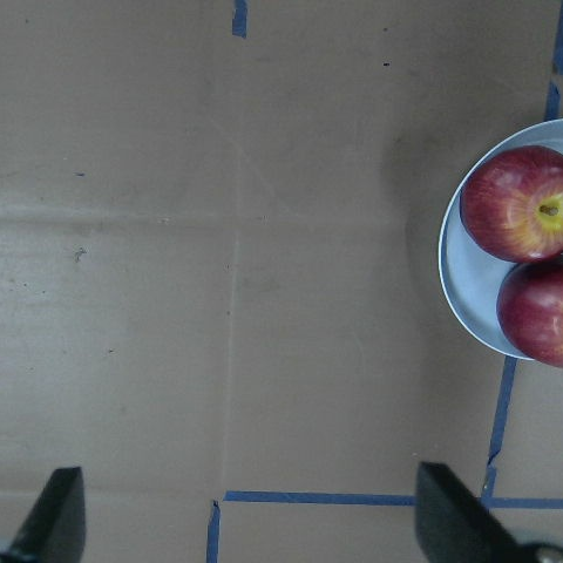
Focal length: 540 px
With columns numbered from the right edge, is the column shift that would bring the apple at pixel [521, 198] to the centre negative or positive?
positive
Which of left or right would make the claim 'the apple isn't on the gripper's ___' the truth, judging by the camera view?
left
